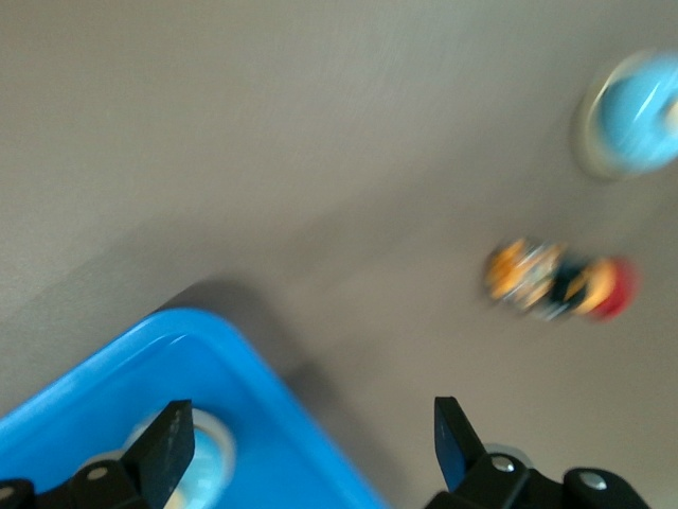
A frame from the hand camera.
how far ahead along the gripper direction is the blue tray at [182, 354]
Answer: Looks like 8.6cm.
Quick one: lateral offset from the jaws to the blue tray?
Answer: My estimate is 8.5cm to the left.
